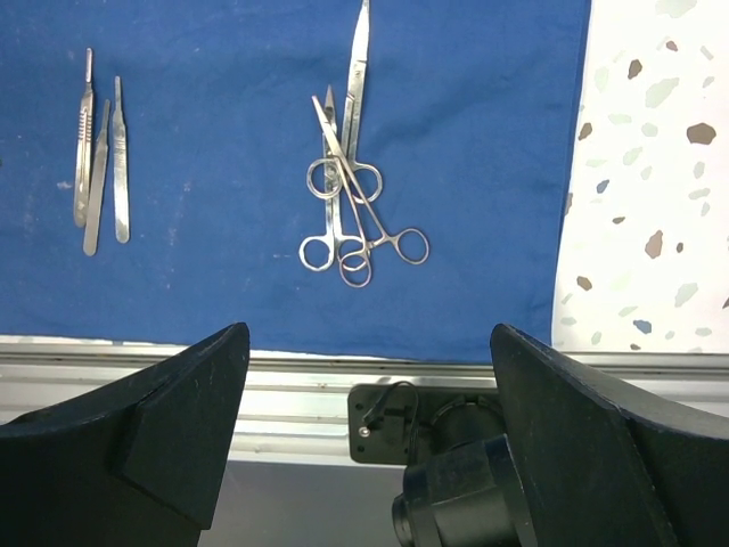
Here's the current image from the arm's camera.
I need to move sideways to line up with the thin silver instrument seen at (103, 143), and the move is 21 centimeters to the left.
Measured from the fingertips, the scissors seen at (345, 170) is 20 centimeters away.
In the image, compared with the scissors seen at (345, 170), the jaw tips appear lower.
